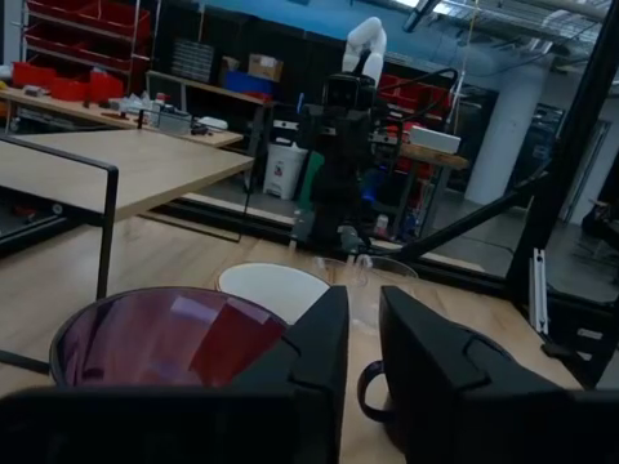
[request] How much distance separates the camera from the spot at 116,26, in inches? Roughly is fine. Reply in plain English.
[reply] The distance between the lens and the spot at 116,26 is 145 inches.
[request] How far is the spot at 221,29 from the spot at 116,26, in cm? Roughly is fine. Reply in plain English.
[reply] The distance separating the spot at 221,29 and the spot at 116,26 is roughly 88 centimetres.
